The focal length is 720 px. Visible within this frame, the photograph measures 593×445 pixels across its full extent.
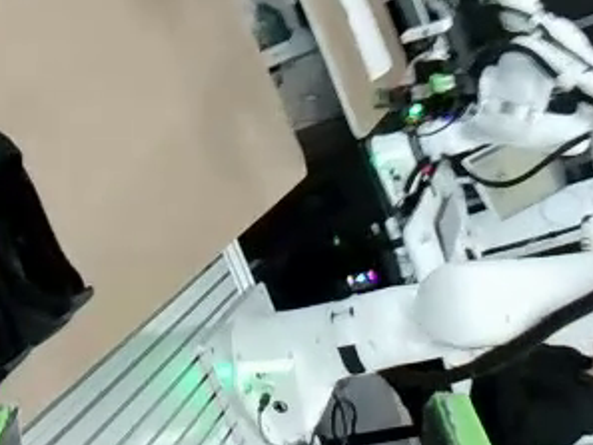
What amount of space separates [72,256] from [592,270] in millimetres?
617

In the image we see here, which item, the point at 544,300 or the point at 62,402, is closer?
the point at 62,402

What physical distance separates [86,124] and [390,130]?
1618mm

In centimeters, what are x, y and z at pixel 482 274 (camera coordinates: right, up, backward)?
(23.4, -6.5, -89.1)

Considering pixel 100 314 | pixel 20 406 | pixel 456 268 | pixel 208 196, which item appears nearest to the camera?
pixel 20 406

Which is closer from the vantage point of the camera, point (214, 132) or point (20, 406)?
point (20, 406)

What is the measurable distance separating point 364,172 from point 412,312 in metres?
1.024

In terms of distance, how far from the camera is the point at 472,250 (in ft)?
9.468

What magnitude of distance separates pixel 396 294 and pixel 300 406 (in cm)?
21.3

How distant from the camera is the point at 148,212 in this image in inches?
27.57

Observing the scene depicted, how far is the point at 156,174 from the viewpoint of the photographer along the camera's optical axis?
73.7 centimetres

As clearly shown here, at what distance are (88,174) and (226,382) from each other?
44.0cm

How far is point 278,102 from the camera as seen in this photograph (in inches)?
44.03

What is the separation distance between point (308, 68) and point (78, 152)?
4.538 ft

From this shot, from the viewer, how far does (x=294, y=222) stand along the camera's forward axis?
2.075 m

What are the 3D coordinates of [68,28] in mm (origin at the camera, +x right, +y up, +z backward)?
(-219, 189, -664)

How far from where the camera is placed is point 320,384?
0.992 m

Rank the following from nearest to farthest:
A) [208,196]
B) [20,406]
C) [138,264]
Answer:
[20,406] < [138,264] < [208,196]

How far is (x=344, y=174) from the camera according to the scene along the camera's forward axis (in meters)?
1.951

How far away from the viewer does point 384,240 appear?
2.785m

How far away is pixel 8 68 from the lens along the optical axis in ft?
1.857

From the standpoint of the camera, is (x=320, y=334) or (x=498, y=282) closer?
(x=498, y=282)

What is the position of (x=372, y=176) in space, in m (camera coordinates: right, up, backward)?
(0.204, 0.122, -1.931)
